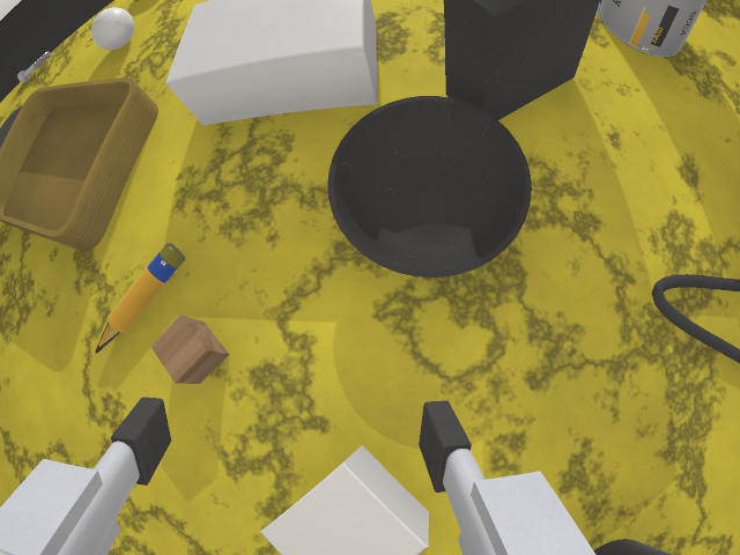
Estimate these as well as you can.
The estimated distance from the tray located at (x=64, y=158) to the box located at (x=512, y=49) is 13 inches.
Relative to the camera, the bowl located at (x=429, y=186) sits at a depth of 8 inches.
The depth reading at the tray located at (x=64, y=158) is 11 inches.
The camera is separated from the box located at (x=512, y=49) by 6 inches.
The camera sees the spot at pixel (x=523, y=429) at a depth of 7 inches.
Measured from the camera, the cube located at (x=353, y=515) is 5 inches away.
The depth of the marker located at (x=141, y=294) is 8 inches.
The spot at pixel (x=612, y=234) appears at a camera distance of 8 inches.
